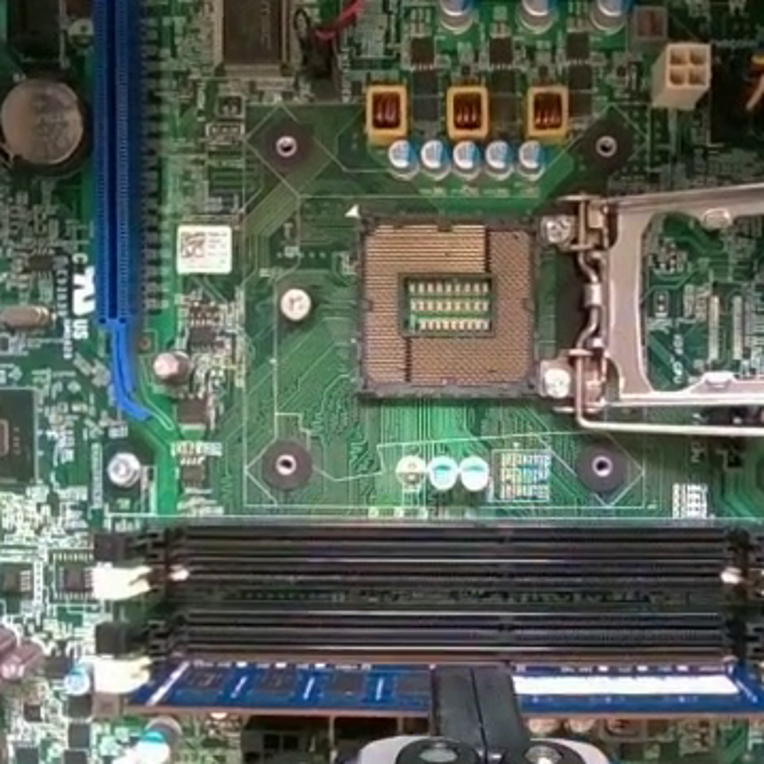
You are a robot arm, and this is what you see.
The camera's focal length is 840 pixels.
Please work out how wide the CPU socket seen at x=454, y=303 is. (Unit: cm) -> The CPU socket seen at x=454, y=303: about 4.0 centimeters.
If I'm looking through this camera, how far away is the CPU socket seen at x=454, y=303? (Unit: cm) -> Somewhere near 19.8 centimeters.
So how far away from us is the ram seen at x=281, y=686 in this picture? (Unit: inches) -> 7.3 inches.
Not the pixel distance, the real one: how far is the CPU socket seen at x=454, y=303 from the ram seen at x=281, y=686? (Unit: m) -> Somewhere around 0.095 meters.
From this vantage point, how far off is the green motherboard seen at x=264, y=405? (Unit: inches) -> About 7.9 inches from the camera.
